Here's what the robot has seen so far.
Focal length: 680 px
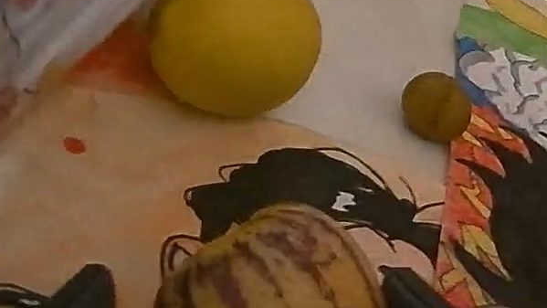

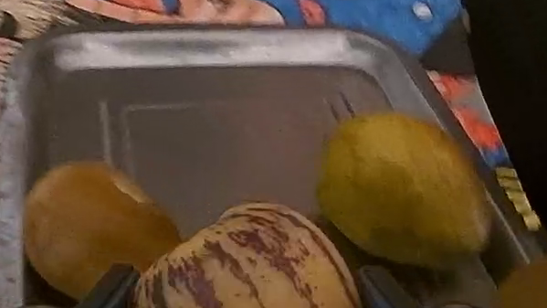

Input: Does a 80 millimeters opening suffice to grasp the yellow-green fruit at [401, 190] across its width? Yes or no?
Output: Yes
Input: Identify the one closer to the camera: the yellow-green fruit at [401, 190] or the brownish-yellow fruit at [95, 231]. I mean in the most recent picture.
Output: The brownish-yellow fruit, by the look of it.
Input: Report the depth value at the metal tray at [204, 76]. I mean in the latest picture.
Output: Looks like 334 millimeters.
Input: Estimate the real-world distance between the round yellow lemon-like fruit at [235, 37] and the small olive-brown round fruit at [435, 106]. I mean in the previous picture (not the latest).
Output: Somewhere around 91 millimeters.
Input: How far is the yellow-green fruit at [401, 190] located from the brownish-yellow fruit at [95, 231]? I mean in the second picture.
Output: ~104 millimeters
